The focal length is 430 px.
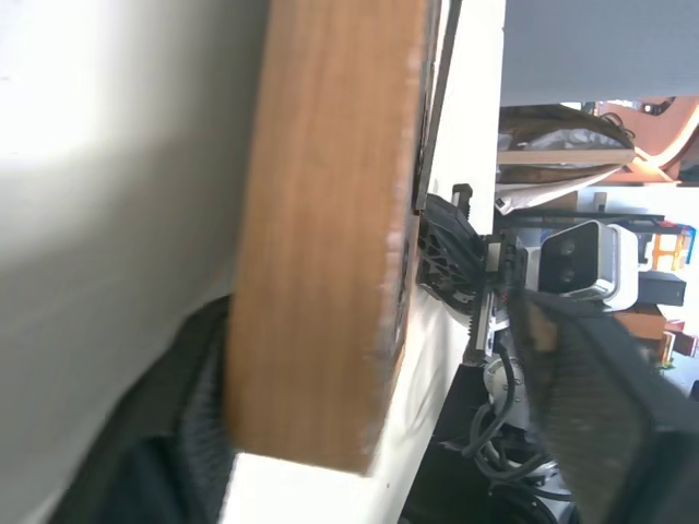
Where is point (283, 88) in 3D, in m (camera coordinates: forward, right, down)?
(0.066, -0.010, -0.027)

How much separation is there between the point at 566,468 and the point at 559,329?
0.025 metres

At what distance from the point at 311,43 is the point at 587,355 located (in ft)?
0.216

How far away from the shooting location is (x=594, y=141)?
3.808 feet

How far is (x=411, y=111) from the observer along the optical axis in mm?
65

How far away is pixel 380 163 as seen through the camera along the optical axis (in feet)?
0.210

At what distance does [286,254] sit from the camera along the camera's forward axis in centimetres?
6.4

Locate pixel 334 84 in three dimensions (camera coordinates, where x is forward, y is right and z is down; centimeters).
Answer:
(6.5, -0.2, -2.7)

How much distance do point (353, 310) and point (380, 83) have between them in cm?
3.4

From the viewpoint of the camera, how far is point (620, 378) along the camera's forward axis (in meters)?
0.063

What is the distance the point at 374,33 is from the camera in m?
0.065

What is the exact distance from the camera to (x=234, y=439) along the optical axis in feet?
0.224

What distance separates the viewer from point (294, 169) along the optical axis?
64 mm

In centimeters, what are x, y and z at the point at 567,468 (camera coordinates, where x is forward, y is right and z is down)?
(7.5, 3.8, 3.6)

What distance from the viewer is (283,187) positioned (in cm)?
6.4

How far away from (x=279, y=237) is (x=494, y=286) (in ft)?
0.719

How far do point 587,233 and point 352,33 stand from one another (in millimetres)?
206

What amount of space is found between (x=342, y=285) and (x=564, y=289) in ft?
0.669
